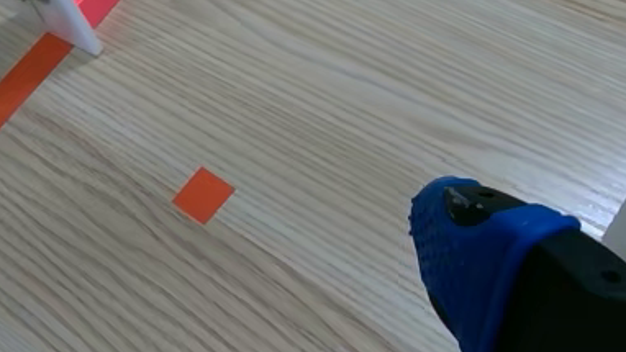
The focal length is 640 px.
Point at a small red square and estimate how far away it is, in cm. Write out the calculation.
Pixel: (205, 190)
Endpoints: (188, 213), (218, 177)
Size in pixels = √((218 − 188)² + (213 − 177)²) = 47 px
True size ≈ 2.0 cm
Depth = focal length × true size / size in pixels = 640 × 2.0 / 47 = 27.2 cm
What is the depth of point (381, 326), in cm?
23.7
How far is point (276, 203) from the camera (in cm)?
26.5
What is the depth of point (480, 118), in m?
0.265
